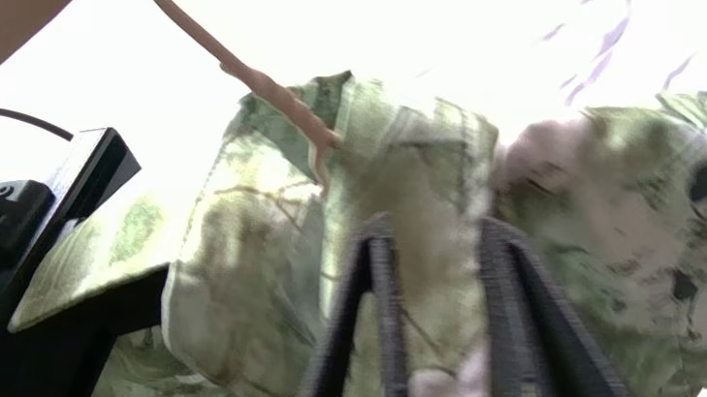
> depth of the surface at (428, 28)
27.1 in
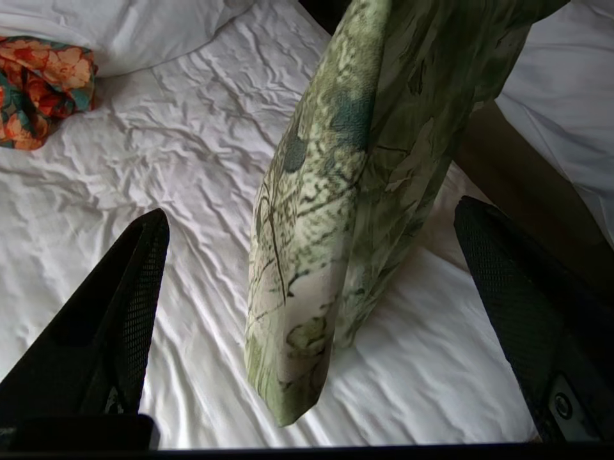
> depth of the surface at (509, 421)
25.3 in
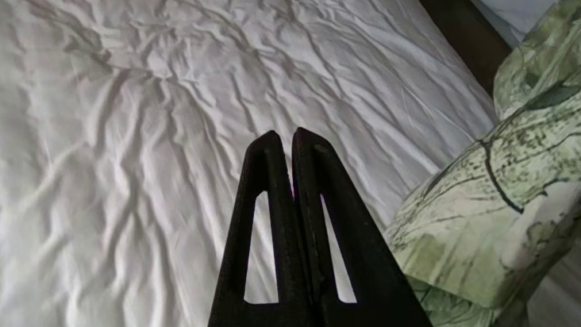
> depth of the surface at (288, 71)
34.3 in
